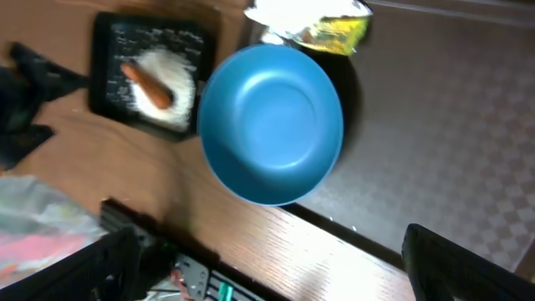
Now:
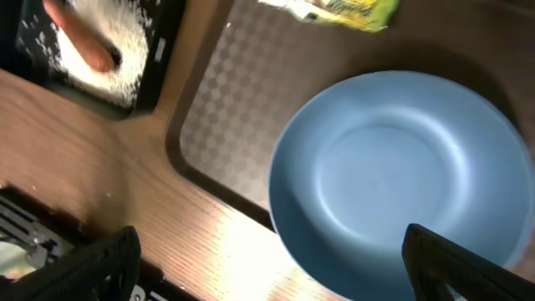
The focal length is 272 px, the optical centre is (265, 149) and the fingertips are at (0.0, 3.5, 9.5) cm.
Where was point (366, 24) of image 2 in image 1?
[344, 50]
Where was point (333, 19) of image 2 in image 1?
[319, 50]
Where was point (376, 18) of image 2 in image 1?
[350, 45]
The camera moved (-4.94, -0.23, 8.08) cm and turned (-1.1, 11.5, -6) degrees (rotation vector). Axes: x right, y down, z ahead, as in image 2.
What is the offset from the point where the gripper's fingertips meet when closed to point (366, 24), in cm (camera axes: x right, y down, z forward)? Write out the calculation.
Match in image 1: (344, 50)
Lens distortion: small
Corrected for the turn = (344, 50) rotated by (1.1, -11.5, 6) degrees = (297, 54)
Shift in x = 297 - 366 = -69 px
Pixels from centre = 297 - 265 = 32 px
Depth = (focal length * move right - pixels from centre * move ahead) / shift = (272 * (-4.94) - 32 * 8.08) / (-69) = (-1343.68 - 258.56) / (-69) = -1602.24 / (-69) = 23.2 cm
Right of the camera = (x - centre x) * depth / focal length = (366 - 265) * 23.2 / 272 = 8.6 cm
Down from the camera = (y - centre y) * depth / focal length = (24 - 149) * 23.2 / 272 = -10.7 cm
From the fingertips = (right, down, depth) - fingertips = (8.6, -10.7, 23.2) - (0.0, 3.5, 9.5) = (8.6, -14.2, 13.7) cm
Between the fingers? no
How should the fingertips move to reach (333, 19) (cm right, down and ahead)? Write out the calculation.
Match in image 1: (319, 50)
Lens distortion: small
Corrected for the turn = (319, 50) rotated by (1.1, -11.5, 6) degrees = (274, 50)
Shift in x = 274 - 333 = -59 px
Pixels from centre = 274 - 265 = 9 px
Depth = (focal length * move right - pixels from centre * move ahead) / shift = (272 * (-4.94) - 9 * 8.08) / (-59) = (-1343.68 - 72.72) / (-59) = -1416.4 / (-59) = 24.0 cm
Right of the camera = (x - centre x) * depth / focal length = (333 - 265) * 24.0 / 272 = 6.0 cm
Down from the camera = (y - centre y) * depth / focal length = (19 - 149) * 24.0 / 272 = -11.5 cm
From the fingertips = (right, down, depth) - fingertips = (6.0, -11.5, 24.0) - (0.0, 3.5, 9.5) = (6.0, -15.0, 14.5) cm
Between the fingers? no
